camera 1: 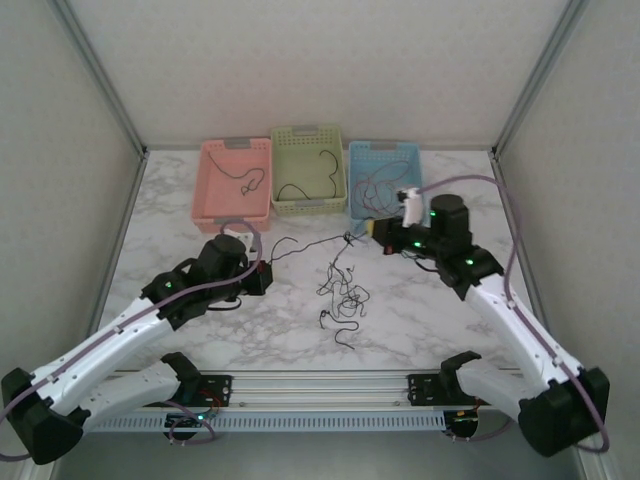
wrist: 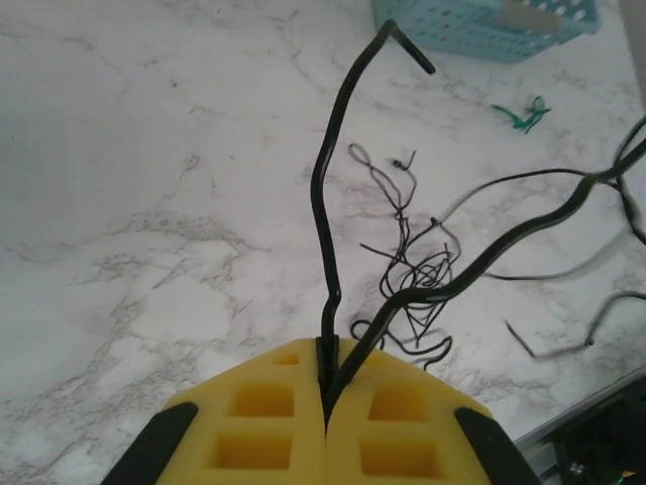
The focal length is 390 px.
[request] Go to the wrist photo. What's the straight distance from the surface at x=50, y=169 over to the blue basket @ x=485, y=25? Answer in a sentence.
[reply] Between the surface at x=50, y=169 and the blue basket @ x=485, y=25, the distance is 34.6 cm.
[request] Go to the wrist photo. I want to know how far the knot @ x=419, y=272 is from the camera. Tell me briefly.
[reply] The knot @ x=419, y=272 is at a depth of 33.3 cm.
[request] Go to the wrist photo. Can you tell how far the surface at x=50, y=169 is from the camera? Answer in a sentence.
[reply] The range from the camera to the surface at x=50, y=169 is 22.4 cm.
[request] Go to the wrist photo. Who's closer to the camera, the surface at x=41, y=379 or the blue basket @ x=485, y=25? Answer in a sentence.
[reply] Comparing the surface at x=41, y=379 with the blue basket @ x=485, y=25, the nearer to the camera is the surface at x=41, y=379.
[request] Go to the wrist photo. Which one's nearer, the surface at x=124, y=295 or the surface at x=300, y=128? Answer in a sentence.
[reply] Between the surface at x=124, y=295 and the surface at x=300, y=128, the one closer to the camera is the surface at x=124, y=295.
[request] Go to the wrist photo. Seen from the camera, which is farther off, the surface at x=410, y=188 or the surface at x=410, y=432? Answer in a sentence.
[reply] Of the pair the surface at x=410, y=188 and the surface at x=410, y=432, the one farther out is the surface at x=410, y=188.
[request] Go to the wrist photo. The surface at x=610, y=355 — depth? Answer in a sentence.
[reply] Measured from the camera, the surface at x=610, y=355 is 44.0 cm away.
